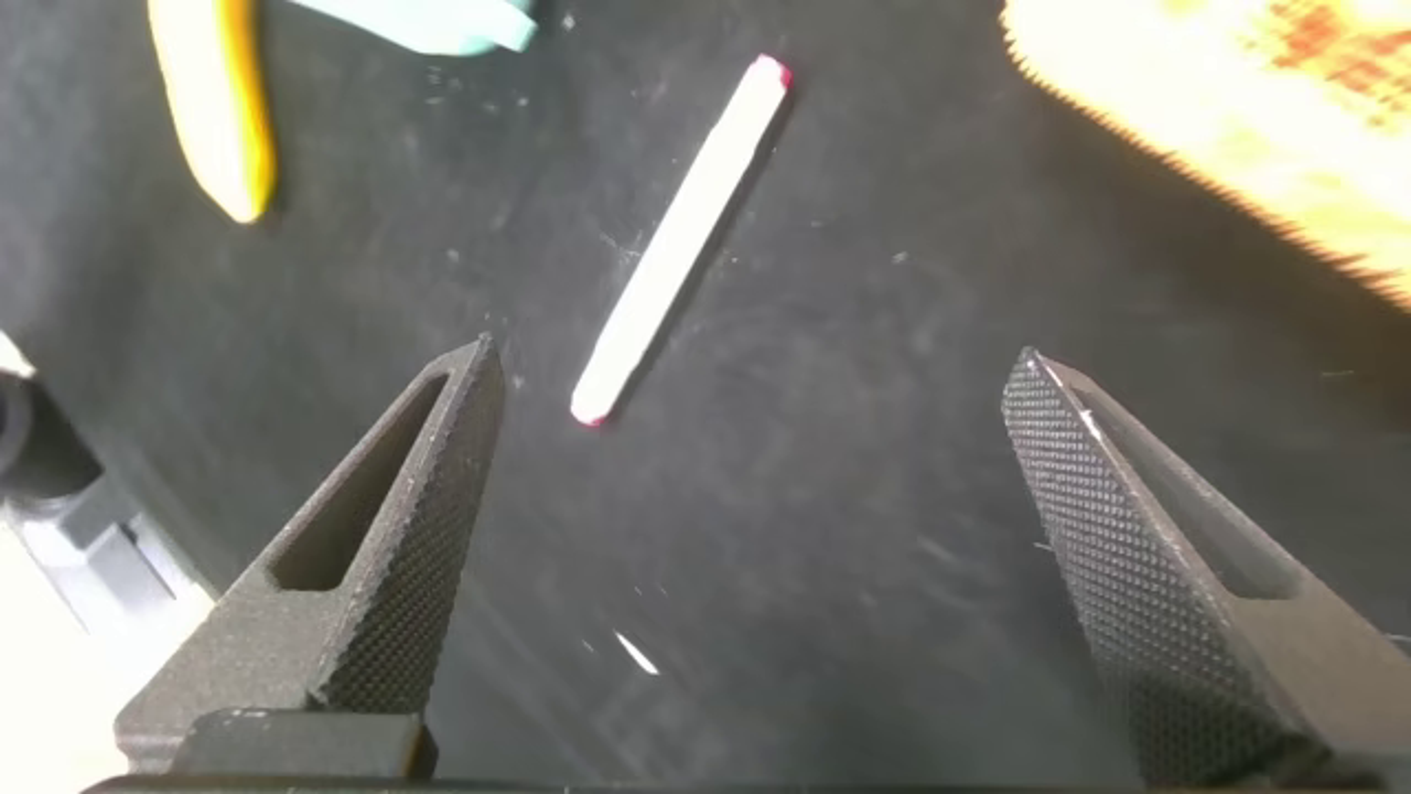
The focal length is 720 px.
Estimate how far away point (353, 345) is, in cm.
35.6
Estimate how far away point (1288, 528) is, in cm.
21.0
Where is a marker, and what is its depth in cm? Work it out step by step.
Location: (677, 239)
Opposite edges: (580, 419), (776, 61)
Size in the image = sqrt((776 - 580)**2 + (419 - 61)**2) = 408 px
Physical size ~ 15.4 cm
Depth = focal length * physical size / size in the image = 720 * 15.4 / 408 = 27.2 cm
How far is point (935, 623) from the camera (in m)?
0.255
